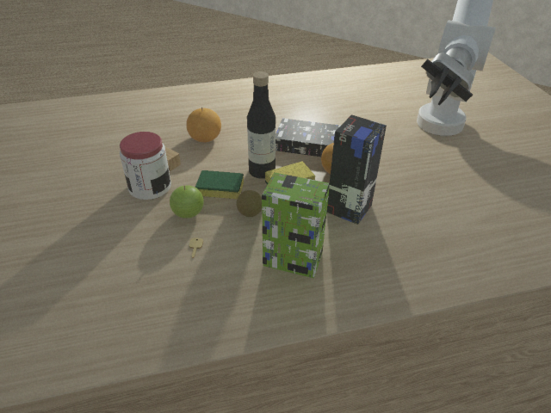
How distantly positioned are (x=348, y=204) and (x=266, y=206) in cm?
22.6

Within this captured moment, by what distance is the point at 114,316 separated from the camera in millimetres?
776

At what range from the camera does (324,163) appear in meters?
1.038

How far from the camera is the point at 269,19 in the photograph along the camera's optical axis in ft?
12.727

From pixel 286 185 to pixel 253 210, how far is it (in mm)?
174

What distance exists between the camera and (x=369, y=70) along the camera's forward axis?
1.472 meters

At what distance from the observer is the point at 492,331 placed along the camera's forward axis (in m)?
1.668

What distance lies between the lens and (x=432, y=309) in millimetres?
791

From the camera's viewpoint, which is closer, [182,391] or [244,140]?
[244,140]

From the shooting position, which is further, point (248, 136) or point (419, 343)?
point (419, 343)

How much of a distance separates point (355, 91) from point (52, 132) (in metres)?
0.820

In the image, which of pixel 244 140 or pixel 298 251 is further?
pixel 244 140

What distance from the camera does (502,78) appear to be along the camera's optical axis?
1434 mm

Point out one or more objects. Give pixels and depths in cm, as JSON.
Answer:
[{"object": "bottle", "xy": [261, 128], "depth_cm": 97.1}, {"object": "jar", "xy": [145, 165], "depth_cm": 93.5}]

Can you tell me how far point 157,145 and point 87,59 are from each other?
2.775 metres

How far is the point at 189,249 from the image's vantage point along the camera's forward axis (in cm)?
89.1

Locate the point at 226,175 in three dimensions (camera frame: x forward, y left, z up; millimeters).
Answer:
(1019, 104, 65)

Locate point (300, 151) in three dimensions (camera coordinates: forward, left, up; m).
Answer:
(1.122, -0.060, 0.129)
